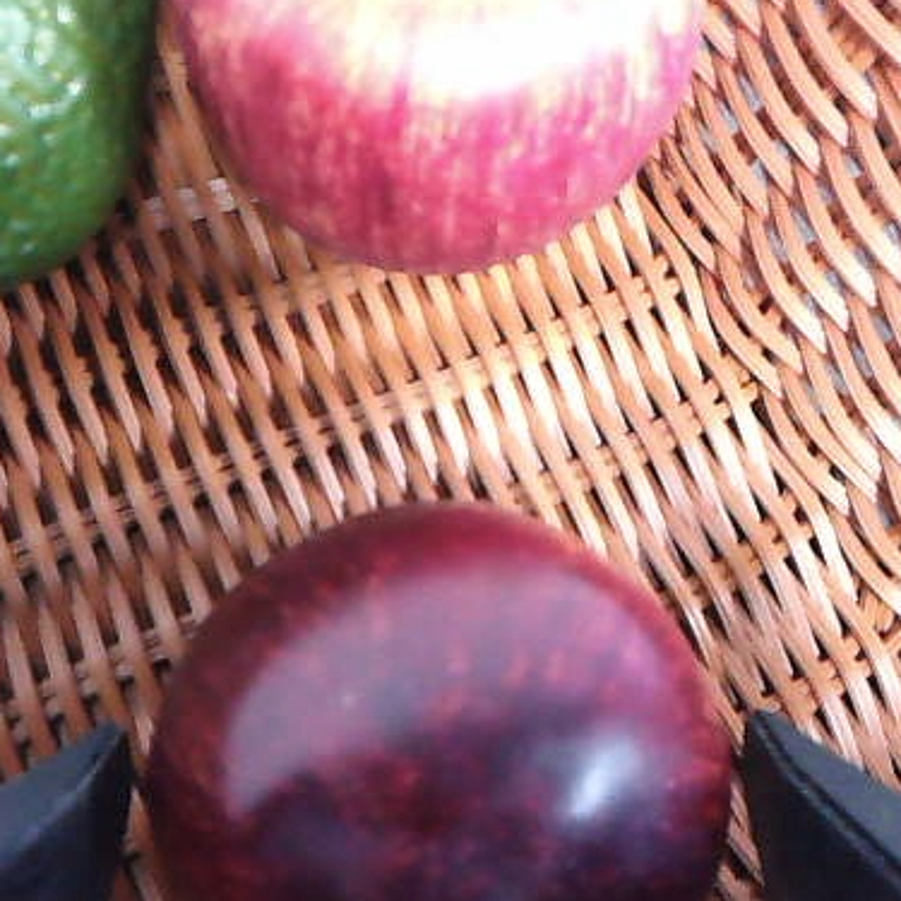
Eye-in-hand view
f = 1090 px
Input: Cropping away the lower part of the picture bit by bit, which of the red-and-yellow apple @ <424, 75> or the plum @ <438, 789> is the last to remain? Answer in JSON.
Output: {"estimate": "the red-and-yellow apple"}
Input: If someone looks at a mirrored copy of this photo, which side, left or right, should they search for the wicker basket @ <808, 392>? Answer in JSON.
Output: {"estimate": "left"}
